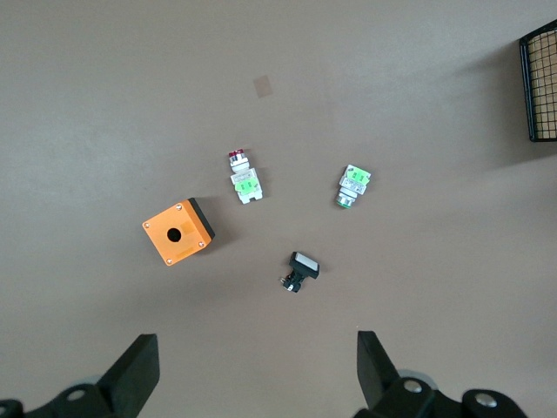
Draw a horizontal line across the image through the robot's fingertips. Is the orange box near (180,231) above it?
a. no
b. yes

b

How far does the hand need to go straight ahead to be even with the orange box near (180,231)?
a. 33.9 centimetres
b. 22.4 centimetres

a

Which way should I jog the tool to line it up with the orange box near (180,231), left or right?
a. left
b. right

a

